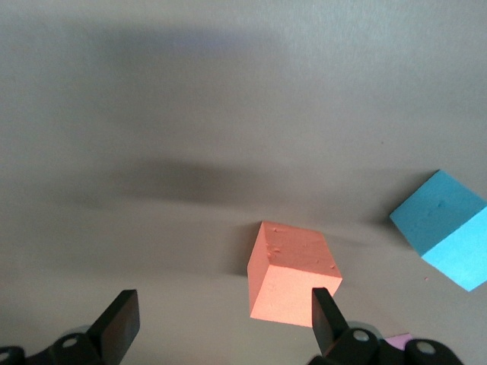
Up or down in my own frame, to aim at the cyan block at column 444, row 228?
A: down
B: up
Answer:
B: up
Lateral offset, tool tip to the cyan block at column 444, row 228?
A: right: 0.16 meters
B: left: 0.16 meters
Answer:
A: right: 0.16 meters
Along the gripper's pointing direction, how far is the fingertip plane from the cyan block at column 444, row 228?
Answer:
0.06 meters
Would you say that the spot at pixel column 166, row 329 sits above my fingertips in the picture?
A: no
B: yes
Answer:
A: no
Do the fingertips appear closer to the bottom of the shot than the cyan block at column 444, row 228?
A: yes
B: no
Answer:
A: yes
